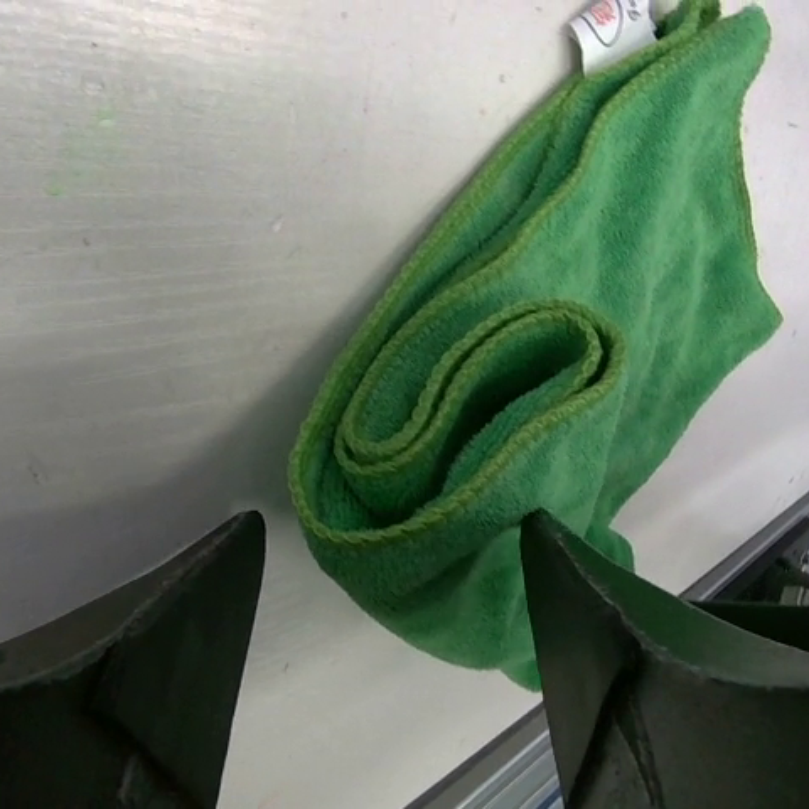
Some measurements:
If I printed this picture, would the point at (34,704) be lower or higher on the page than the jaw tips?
Lower.

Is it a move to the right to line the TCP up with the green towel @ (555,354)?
Yes.

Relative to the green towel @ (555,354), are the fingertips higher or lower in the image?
Lower.

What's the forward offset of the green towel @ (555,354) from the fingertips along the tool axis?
Approx. 1.3 inches.

